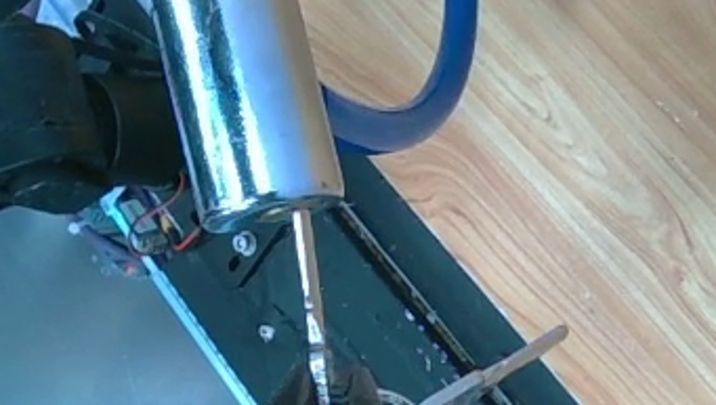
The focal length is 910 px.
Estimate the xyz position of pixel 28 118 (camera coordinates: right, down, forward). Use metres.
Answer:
(-0.149, -0.037, 0.414)

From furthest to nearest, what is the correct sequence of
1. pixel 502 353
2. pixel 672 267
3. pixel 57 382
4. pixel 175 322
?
1. pixel 57 382
2. pixel 175 322
3. pixel 502 353
4. pixel 672 267

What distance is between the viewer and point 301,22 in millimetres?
151

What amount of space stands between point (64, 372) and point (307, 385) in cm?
54.3

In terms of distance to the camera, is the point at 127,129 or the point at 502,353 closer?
the point at 502,353

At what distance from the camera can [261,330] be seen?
507 mm

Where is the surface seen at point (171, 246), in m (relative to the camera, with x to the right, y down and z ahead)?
(-0.113, 0.027, 0.548)

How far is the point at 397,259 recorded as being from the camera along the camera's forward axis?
47.3cm

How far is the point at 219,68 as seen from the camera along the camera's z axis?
143mm

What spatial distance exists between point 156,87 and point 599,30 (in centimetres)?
24.8

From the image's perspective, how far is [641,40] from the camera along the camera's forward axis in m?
0.373

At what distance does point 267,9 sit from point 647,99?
263 millimetres

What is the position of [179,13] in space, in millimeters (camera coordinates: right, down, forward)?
(-28, -30, 146)

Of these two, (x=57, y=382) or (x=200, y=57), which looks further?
(x=57, y=382)

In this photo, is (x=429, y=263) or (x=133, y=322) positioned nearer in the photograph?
(x=429, y=263)

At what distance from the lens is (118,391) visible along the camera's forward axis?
592 millimetres

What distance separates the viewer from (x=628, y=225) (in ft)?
1.248

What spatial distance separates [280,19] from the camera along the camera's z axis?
14.7 cm

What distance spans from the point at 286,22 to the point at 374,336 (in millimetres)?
332

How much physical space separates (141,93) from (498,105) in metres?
0.198

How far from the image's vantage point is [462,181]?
1.403 ft

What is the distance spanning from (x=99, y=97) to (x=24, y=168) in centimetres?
7.5

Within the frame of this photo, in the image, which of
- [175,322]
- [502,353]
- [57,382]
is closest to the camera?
[502,353]
